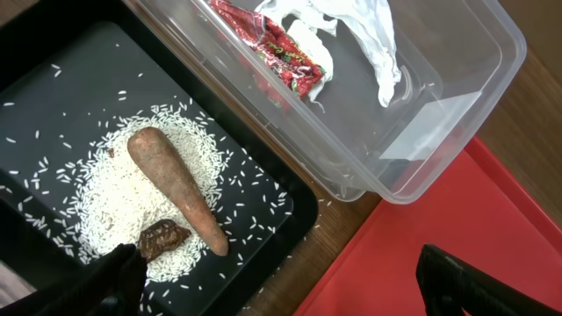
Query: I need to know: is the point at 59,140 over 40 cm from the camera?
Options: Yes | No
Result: No
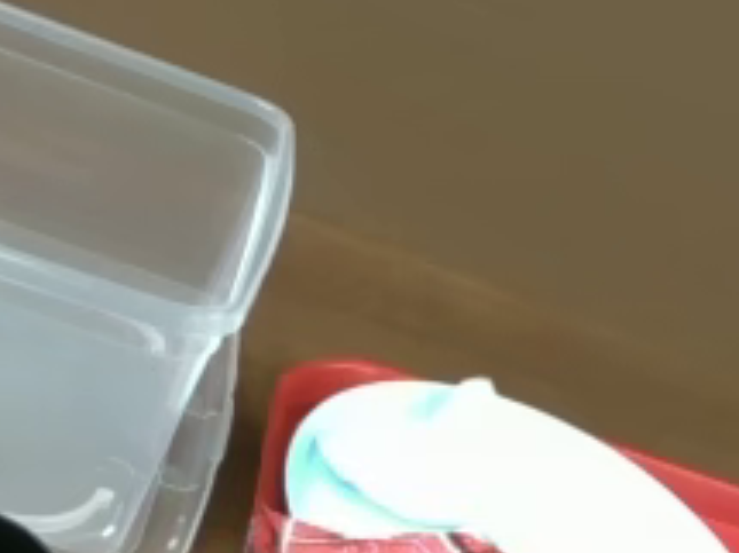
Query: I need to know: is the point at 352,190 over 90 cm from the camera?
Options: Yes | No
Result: No
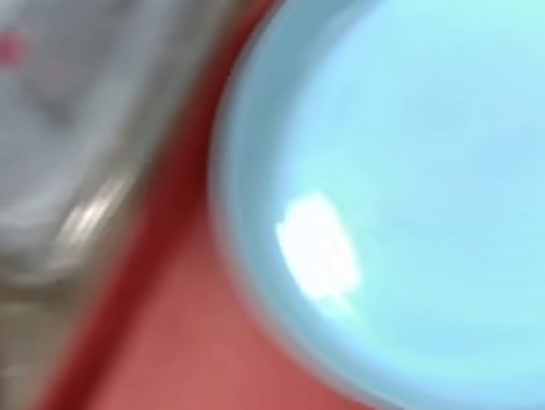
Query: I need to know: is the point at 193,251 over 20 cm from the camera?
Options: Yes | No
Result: Yes
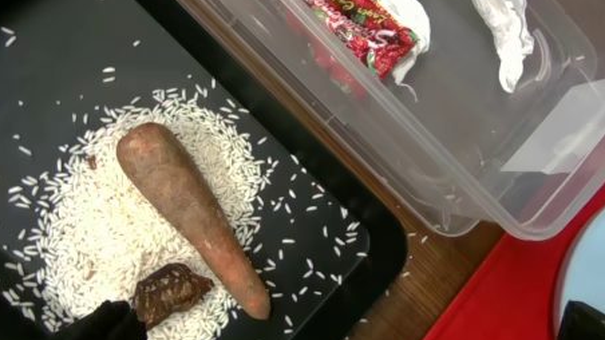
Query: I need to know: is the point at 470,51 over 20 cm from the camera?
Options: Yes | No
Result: Yes
